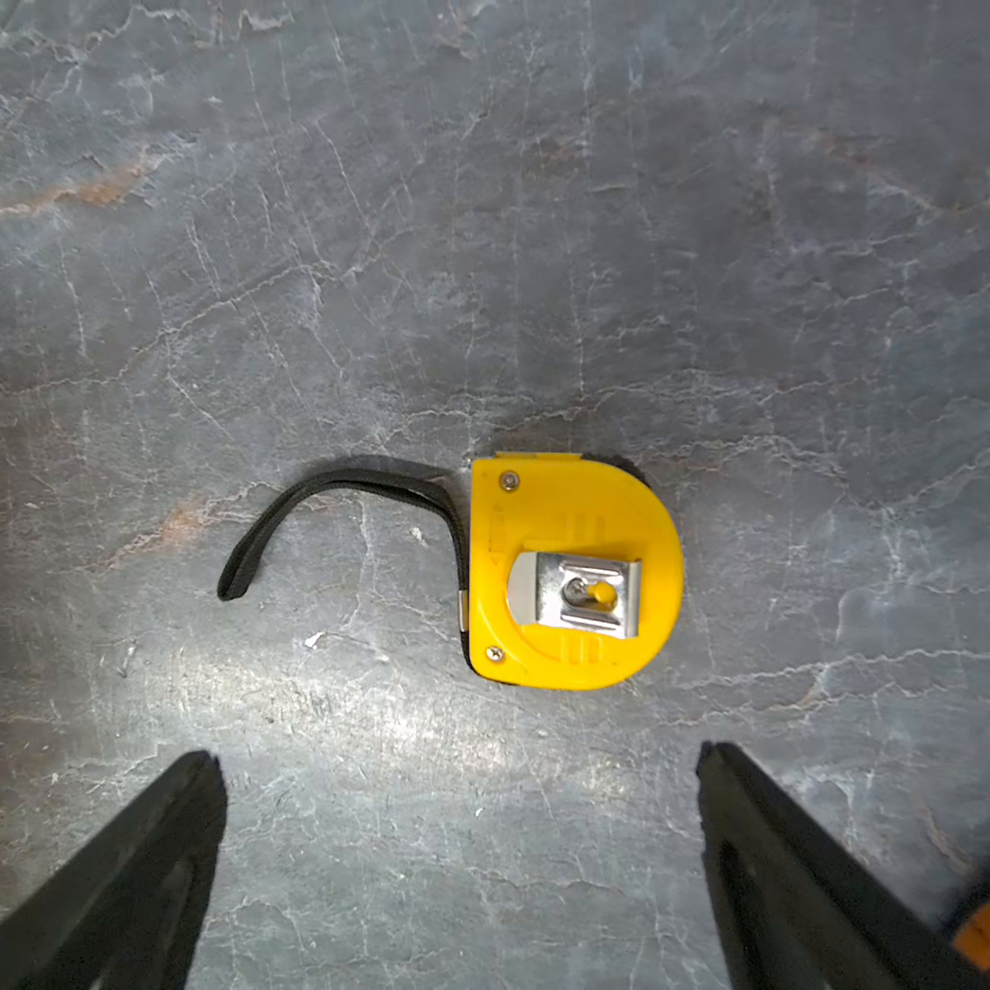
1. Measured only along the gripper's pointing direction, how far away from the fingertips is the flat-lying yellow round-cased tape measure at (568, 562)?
5.5 centimeters.
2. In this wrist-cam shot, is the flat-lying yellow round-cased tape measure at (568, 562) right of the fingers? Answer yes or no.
Yes.
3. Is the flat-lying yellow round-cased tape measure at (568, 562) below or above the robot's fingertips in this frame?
Above.
